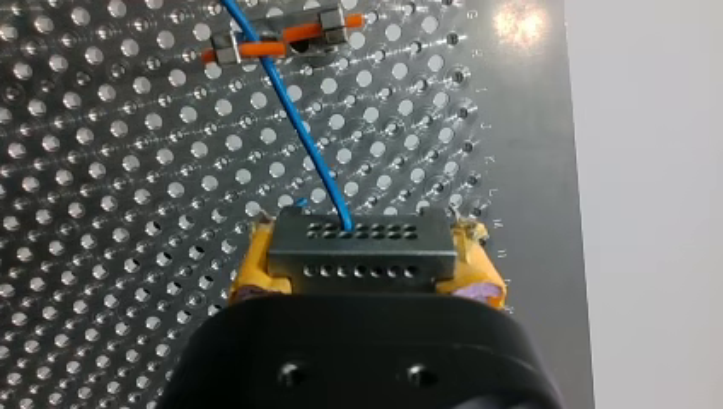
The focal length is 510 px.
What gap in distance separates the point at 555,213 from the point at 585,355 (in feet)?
0.369

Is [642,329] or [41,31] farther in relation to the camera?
[642,329]

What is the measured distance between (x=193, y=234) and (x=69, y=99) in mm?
100

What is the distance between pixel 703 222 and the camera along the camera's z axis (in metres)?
0.355

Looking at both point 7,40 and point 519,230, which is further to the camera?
point 519,230

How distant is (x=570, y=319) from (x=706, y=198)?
12.3 cm

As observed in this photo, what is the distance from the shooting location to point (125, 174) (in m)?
0.300

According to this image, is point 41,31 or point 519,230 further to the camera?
point 519,230

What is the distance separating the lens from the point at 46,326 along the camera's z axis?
32.7 centimetres

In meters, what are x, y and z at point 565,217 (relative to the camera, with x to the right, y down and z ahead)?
(0.132, -0.001, 0.338)

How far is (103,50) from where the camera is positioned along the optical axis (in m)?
0.278

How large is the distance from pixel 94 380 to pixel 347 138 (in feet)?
0.750

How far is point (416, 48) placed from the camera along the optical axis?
11.99 inches

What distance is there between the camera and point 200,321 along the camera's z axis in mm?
331

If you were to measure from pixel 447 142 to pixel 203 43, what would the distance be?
0.153 m

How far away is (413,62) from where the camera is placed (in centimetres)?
30.7

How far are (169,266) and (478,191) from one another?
20.0cm

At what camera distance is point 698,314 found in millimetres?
375

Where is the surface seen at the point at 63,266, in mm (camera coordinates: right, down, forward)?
(-183, 29, 315)

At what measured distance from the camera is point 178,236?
0.313 m

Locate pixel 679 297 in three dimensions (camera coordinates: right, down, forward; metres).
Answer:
(0.227, 0.056, 0.370)
